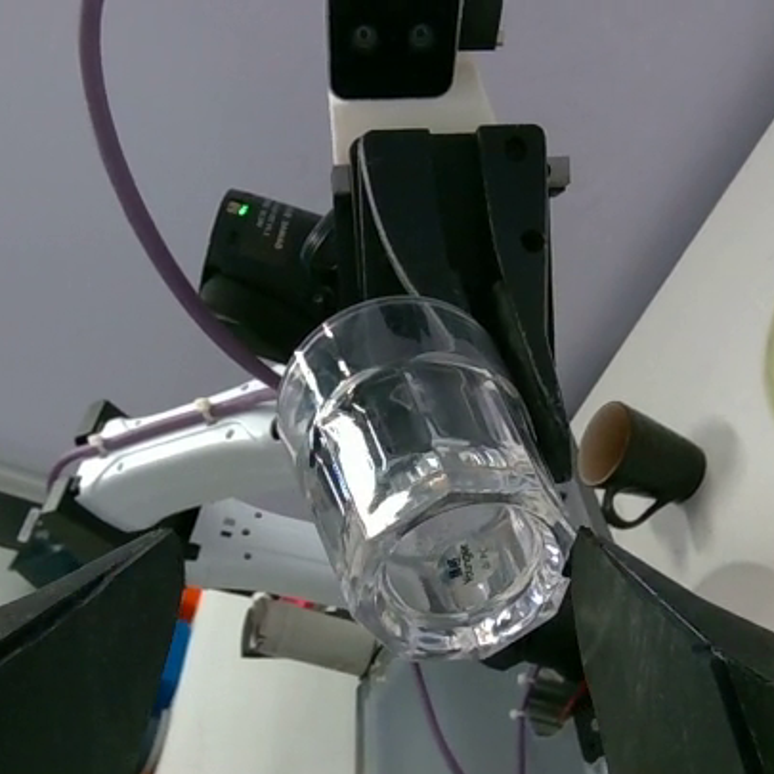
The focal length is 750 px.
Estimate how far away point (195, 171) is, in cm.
68.7
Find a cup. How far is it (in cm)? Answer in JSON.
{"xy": [629, 453], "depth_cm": 54.5}
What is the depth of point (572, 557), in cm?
14.7
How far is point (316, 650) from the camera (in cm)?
122.9
